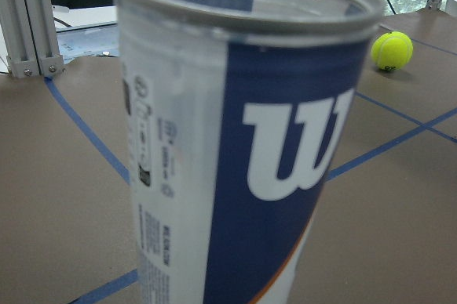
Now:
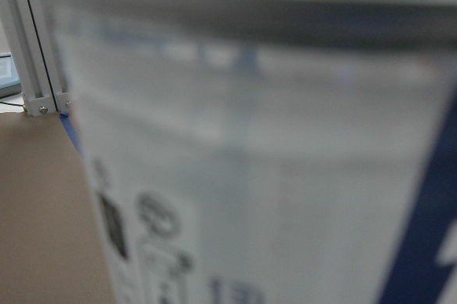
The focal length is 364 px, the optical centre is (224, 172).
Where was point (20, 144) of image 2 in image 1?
[9, 102]
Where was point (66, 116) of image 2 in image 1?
[50, 79]
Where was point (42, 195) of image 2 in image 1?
[37, 144]
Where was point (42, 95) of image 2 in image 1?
[26, 58]
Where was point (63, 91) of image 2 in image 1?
[48, 56]
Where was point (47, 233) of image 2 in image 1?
[46, 174]
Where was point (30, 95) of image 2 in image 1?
[15, 58]
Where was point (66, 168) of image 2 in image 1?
[56, 123]
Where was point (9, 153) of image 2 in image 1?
out of view
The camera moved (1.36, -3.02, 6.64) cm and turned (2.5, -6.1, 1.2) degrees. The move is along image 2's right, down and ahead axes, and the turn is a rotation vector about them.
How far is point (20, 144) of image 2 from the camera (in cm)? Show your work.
Same point in image 1: (9, 102)
Lens distortion: small
Without the rotation = (9, 102) rotated by (-2.5, 6.1, -1.2) degrees = (58, 126)
Shift in x = 58 − 20 = 38 px
Pixels from centre = 58 − 224 = -166 px
Depth = (focal length × move right − pixels from centre × move ahead) / shift = (364 × 1.36 − (-166) × 6.64) / 38 = (495.04 − (-1102.24)) / 38 = 1597.28 / 38 = 42.0 cm
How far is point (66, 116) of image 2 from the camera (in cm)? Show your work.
Same point in image 1: (50, 79)
Lens distortion: small
Without the rotation = (50, 79) rotated by (-2.5, 6.1, -1.2) degrees = (95, 102)
Shift in x = 95 − 66 = 29 px
Pixels from centre = 95 − 224 = -129 px
Depth = (focal length × move right − pixels from centre × move ahead) / shift = (364 × 1.36 − (-129) × 6.64) / 29 = (495.04 − (-856.56)) / 29 = 1351.6 / 29 = 46.6 cm
